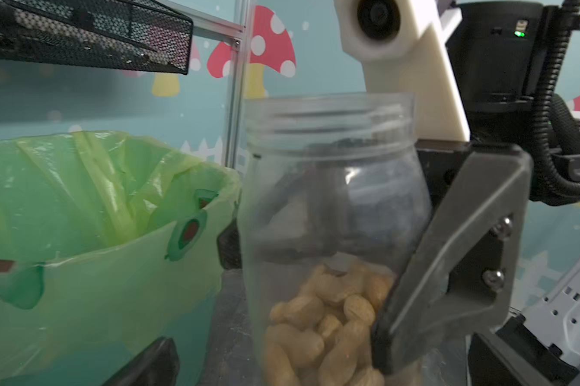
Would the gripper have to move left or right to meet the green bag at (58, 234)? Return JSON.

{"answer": "left"}

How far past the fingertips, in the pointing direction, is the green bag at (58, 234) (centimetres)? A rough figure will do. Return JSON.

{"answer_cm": 18}

